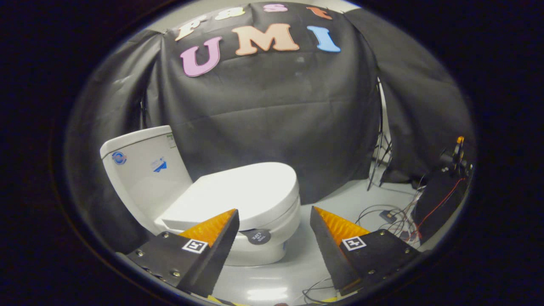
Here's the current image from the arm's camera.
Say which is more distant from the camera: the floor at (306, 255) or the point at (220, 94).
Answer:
point at (220, 94)
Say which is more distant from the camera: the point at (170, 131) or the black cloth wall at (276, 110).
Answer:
black cloth wall at (276, 110)
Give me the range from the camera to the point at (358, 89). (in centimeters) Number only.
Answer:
61.7
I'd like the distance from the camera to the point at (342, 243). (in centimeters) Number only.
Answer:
6.9
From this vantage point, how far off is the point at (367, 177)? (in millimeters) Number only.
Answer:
1010
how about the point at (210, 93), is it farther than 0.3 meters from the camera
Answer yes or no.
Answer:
yes
